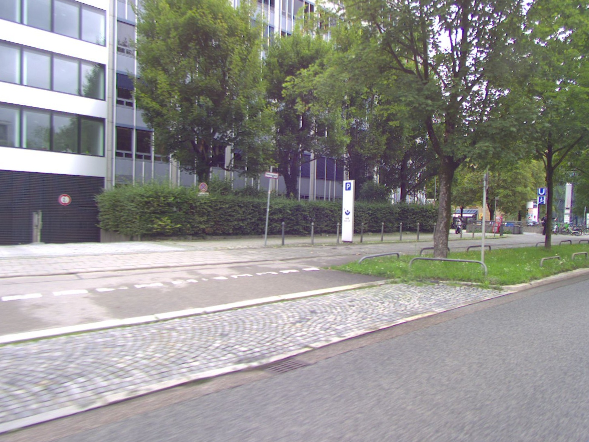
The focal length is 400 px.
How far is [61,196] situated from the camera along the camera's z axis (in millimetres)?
22893

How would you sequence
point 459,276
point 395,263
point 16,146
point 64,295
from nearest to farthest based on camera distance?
point 64,295, point 459,276, point 395,263, point 16,146

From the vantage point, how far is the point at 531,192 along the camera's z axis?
53.1 m

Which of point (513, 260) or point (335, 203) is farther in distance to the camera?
point (335, 203)

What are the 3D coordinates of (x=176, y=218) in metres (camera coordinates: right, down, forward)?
(-5.26, -0.10, 18.10)

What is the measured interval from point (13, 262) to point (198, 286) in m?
4.86

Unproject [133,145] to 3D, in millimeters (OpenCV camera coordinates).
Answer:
(-10113, -4538, 25457)

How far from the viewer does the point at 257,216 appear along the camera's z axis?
20.8 metres

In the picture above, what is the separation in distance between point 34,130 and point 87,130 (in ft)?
10.5

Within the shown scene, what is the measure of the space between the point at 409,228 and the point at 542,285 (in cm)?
2165

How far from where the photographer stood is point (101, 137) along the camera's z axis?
24437 mm

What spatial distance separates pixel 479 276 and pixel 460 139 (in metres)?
3.91

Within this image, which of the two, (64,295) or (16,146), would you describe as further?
(16,146)

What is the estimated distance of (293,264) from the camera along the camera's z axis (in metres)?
10.9

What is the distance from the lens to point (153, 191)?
17494mm

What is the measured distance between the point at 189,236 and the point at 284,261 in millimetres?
8651

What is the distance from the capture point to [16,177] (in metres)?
21.6

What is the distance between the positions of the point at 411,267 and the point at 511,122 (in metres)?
4.56

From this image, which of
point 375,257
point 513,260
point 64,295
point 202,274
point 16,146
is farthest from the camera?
point 16,146

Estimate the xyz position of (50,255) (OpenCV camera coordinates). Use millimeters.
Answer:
(-6476, 874, 10712)

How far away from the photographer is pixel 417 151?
35042 millimetres

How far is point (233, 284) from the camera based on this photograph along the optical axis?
8.17 meters

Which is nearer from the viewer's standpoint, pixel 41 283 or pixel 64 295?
pixel 64 295
